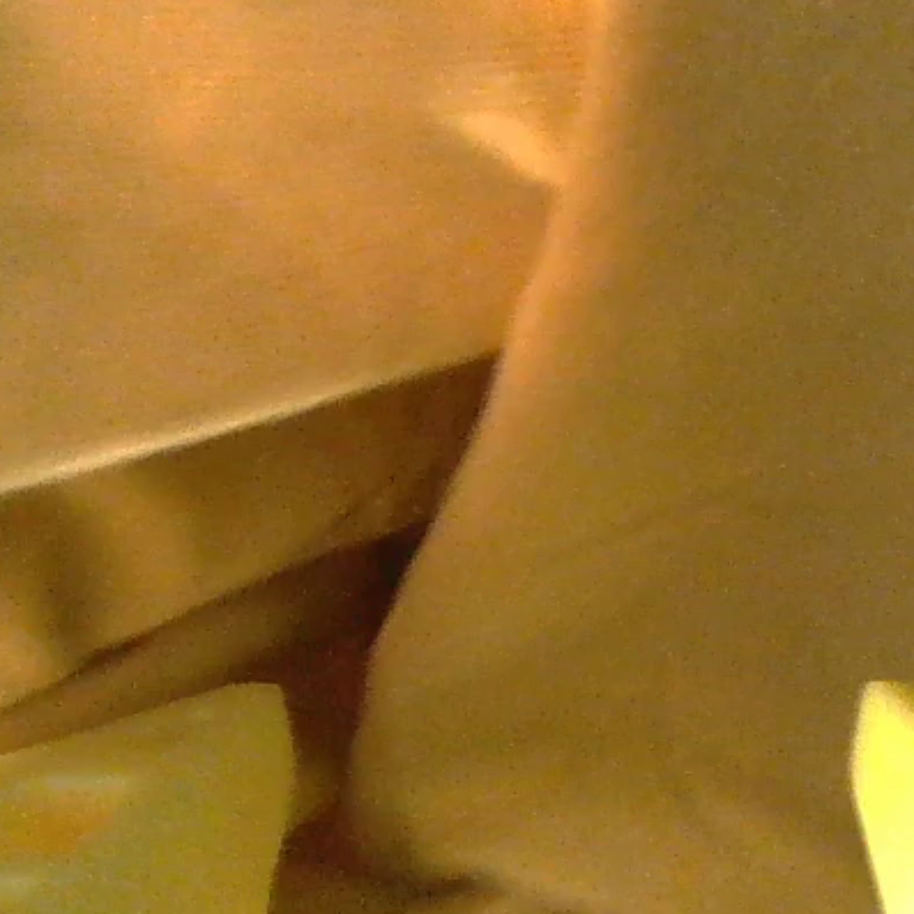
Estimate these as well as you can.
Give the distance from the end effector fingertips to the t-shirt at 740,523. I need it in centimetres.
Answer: 5.2 centimetres.
